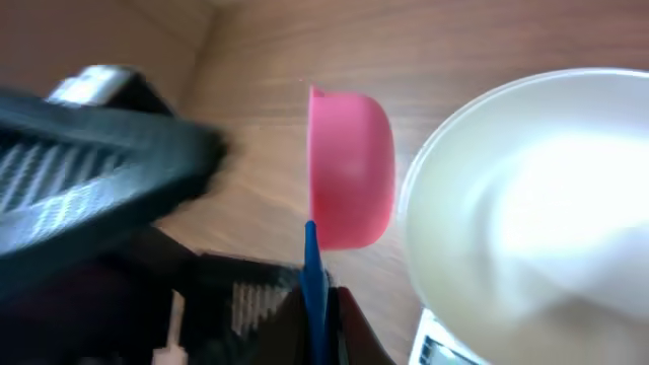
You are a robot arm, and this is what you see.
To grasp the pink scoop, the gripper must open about 30 mm.
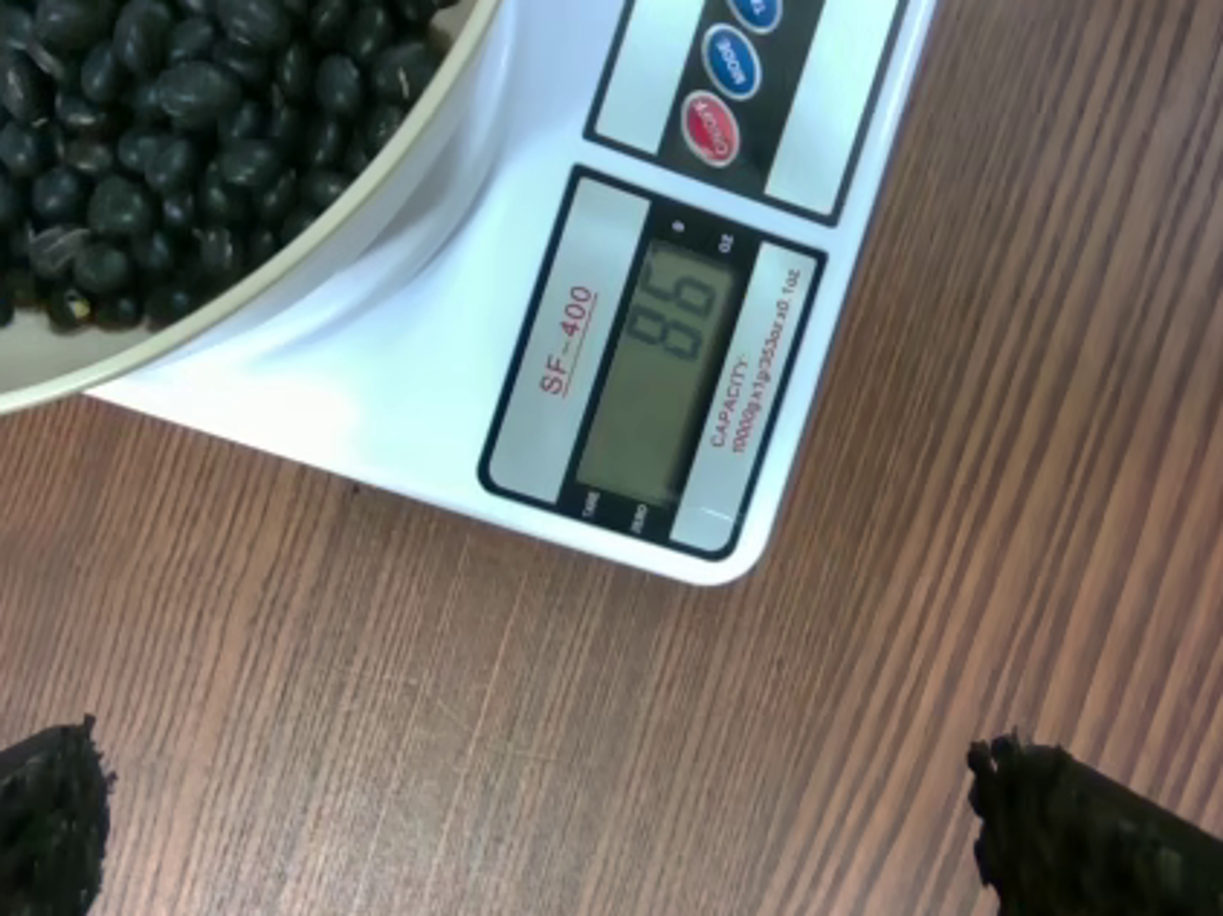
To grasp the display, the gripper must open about 20 mm.
